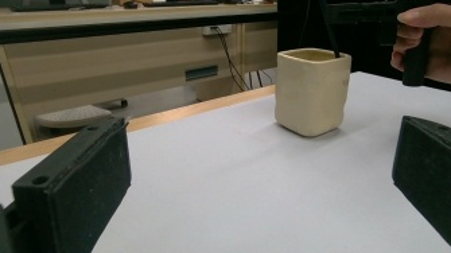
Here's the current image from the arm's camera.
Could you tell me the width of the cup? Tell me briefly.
The true width of the cup is 9cm.
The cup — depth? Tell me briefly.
The cup is at a depth of 36cm.
